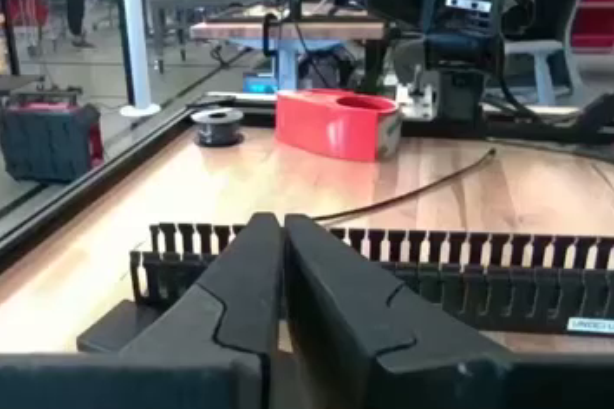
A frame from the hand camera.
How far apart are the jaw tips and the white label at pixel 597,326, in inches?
13.6
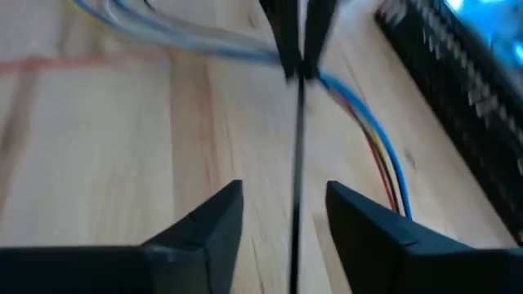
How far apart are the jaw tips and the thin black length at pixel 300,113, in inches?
4.8
